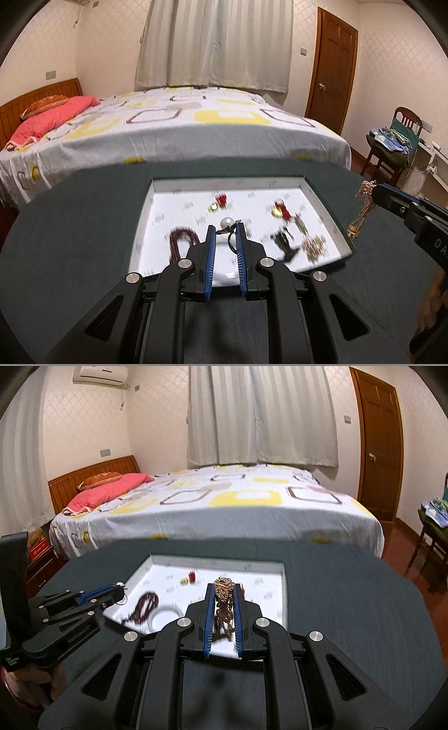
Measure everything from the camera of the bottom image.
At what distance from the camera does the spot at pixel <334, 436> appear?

about 1.28 m

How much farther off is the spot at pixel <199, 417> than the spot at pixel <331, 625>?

about 1.26 m

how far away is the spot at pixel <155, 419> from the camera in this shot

about 1.61 m

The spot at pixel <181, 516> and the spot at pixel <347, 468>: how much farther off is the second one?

about 0.86 m

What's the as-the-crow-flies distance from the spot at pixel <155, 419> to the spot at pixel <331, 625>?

about 2.45 m

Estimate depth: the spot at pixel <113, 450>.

about 1.58 m

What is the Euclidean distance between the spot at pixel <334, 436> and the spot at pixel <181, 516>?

about 1.83 m

